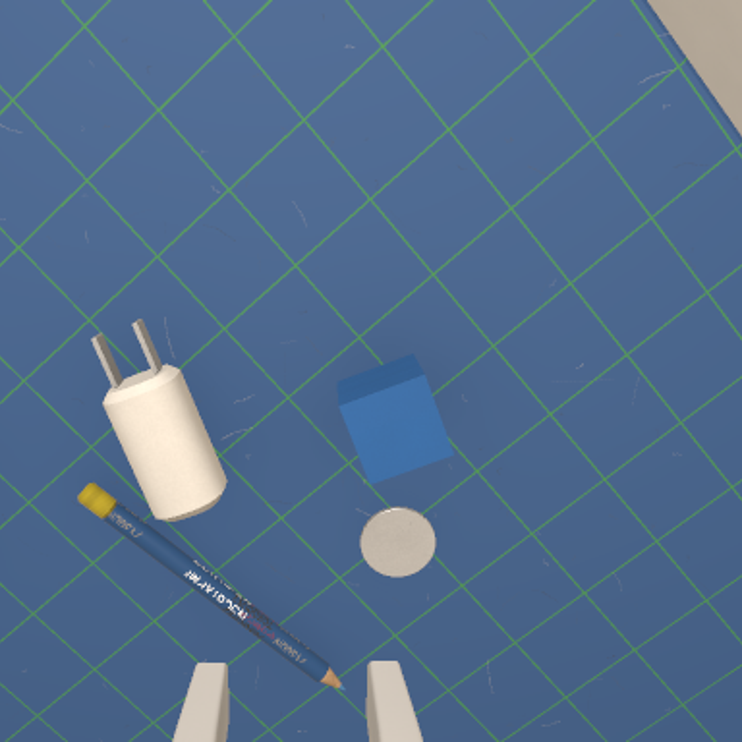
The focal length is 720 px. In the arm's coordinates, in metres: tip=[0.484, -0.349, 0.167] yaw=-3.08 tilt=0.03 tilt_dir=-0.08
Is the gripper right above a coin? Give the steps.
Coin: at (397, 542)
Going straight down, the gripper lands at: (305, 515)
Error right in the picture ≈ 0.030 m
Error up in the picture ≈ -0.009 m
Picture right, in the arm's axes = (cos(yaw), sin(yaw)) = (cos(-3.08), sin(-3.08)) = (-0.998, -0.062)
Picture up, in the arm's axes = (-sin(yaw), cos(yaw)) = (0.062, -0.998)
Move = error right × picture right + error up × picture up = 0.030 × (-0.998, -0.062) + (-0.009) × (0.062, -0.998) = (-0.030, 0.007) m
Target = tip + move = (0.484, -0.349) + (-0.030, 0.007) = (0.454, -0.342) m
Distance to move = √((-0.030)² + 0.007²) = 0.031 m
Lined up (within 0.02 m)? 0.031 ≥ 0.02, so no
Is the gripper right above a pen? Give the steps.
Pen: at (207, 584)
Going straight down, the gripper lands at: (305, 515)
Error right in the picture ≈ -0.031 m
Error up in the picture ≈ -0.022 m
Picture right, in the arm's axes = (cos(yaw), sin(yaw)) = (cos(-3.08), sin(-3.08)) = (-0.998, -0.062)
Picture up, in the arm's axes = (-sin(yaw), cos(yaw)) = (0.062, -0.998)
Move = error right × picture right + error up × picture up = -0.031 × (-0.998, -0.062) + (-0.022) × (0.062, -0.998) = (0.030, 0.024) m
Target = tip + move = (0.484, -0.349) + (0.030, 0.024) = (0.514, -0.325) m
Distance to move = √(0.030² + 0.024²) = 0.038 m
Lined up (within 0.02 m)? 0.038 ≥ 0.02, so no
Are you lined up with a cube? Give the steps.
Cube: at (393, 418)
Going straight down, the gripper lands at: (305, 515)
Error right in the picture ≈ 0.024 m
Error up in the picture ≈ 0.042 m
Picture right, in the arm's axes = (cos(yaw), sin(yaw)) = (cos(-3.08), sin(-3.08)) = (-0.998, -0.062)
Picture up, in the arm's axes = (-sin(yaw), cos(yaw)) = (0.062, -0.998)
Move = error right × picture right + error up × picture up = 0.024 × (-0.998, -0.062) + 0.042 × (0.062, -0.998) = (-0.021, -0.043) m
Target = tip + move = (0.484, -0.349) + (-0.021, -0.043) = (0.463, -0.392) m
Distance to move = √((-0.021)² + (-0.043)²) = 0.048 m
Lined up (within 0.02 m)? 0.048 ≥ 0.02, so no
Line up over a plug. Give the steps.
Plug: at (163, 433)
Going straight down, the gripper lands at: (305, 515)
Error right in the picture ≈ -0.040 m
Error up in the picture ≈ 0.036 m
Picture right, in the arm's axes = (cos(yaw), sin(yaw)) = (cos(-3.08), sin(-3.08)) = (-0.998, -0.062)
Picture up, in the arm's axes = (-sin(yaw), cos(yaw)) = (0.062, -0.998)
Move = error right × picture right + error up × picture up = -0.040 × (-0.998, -0.062) + 0.036 × (0.062, -0.998) = (0.042, -0.033) m
Target = tip + move = (0.484, -0.349) + (0.042, -0.033) = (0.526, -0.382) m
Distance to move = √(0.042² + (-0.033)²) = 0.053 m
Already lined up (within 0.02 m)? 0.053 ≥ 0.02, so no
